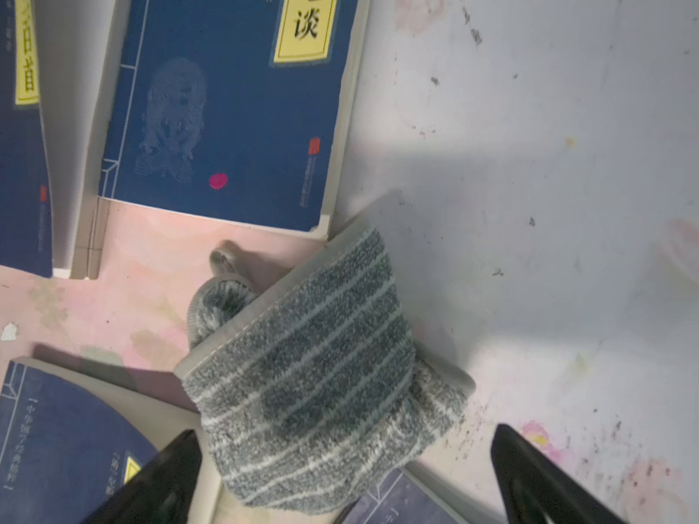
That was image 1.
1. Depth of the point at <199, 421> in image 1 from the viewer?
Approx. 161 mm.
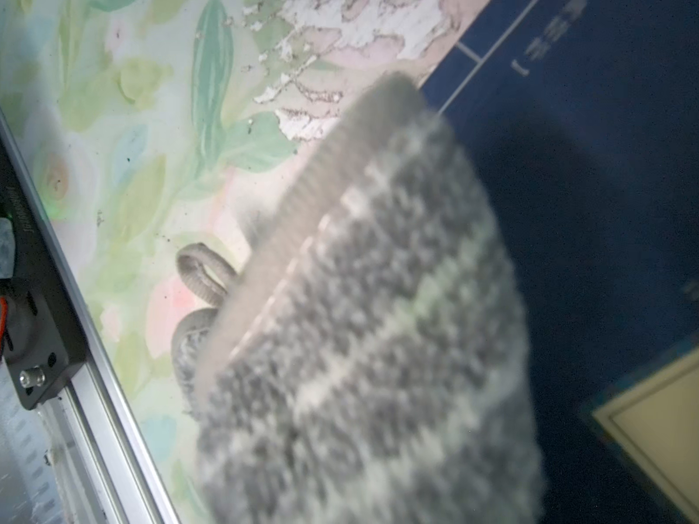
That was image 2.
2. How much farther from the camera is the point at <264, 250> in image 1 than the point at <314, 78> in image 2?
60 mm.
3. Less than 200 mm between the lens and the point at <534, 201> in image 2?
Yep.
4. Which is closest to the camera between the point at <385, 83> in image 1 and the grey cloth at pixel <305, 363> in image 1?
The grey cloth at pixel <305, 363> in image 1.
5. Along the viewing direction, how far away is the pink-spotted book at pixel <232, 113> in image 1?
Approx. 155 mm.
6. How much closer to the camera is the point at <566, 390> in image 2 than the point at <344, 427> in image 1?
35 mm.
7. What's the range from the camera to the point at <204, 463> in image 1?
Approx. 160 mm.
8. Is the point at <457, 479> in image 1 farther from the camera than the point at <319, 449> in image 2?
Yep.
